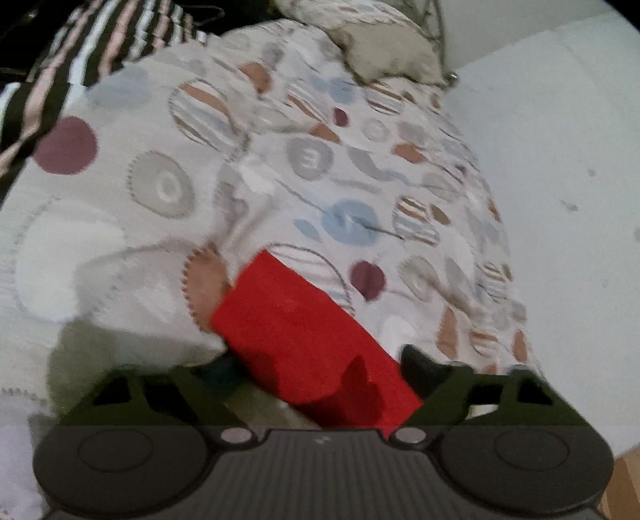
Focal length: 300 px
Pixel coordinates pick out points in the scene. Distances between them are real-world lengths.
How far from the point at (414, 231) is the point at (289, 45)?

Straight line: 34.0 centimeters.

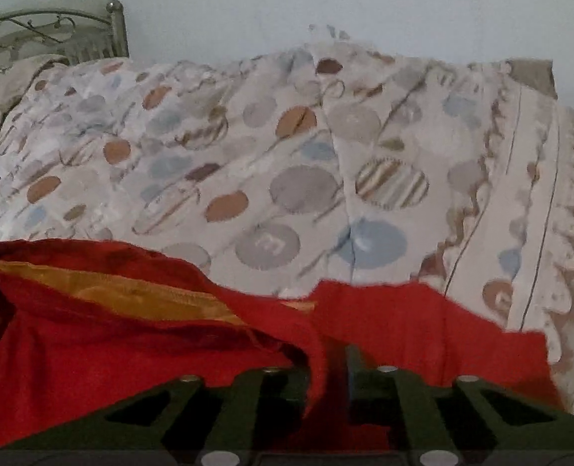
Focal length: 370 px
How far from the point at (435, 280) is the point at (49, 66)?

Straight line: 119.4 centimeters.

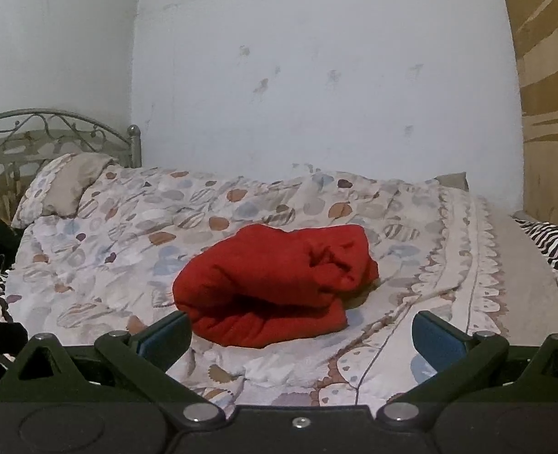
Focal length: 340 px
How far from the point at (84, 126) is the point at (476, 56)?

Straight line: 216.6 centimeters.

